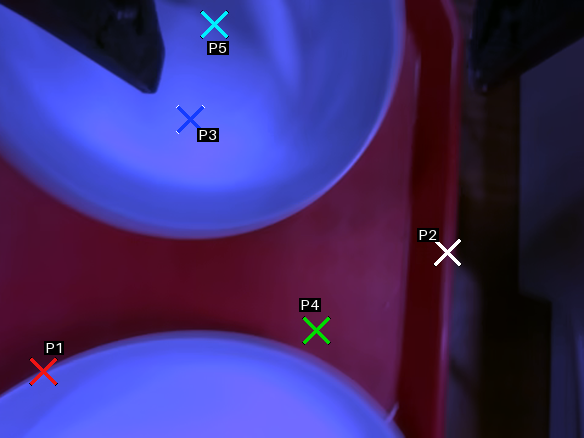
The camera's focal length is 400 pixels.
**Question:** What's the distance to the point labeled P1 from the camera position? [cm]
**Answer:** around 14.0 centimeters

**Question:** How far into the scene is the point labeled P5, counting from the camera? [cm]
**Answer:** around 15.9 centimeters

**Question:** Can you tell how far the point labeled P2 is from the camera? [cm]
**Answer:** around 15.5 centimeters

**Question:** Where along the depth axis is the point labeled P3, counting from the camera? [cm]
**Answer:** around 15.5 centimeters

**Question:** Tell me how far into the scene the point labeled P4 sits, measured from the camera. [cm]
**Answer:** around 16.4 centimeters

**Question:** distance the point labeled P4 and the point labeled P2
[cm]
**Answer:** around 6.2 centimeters

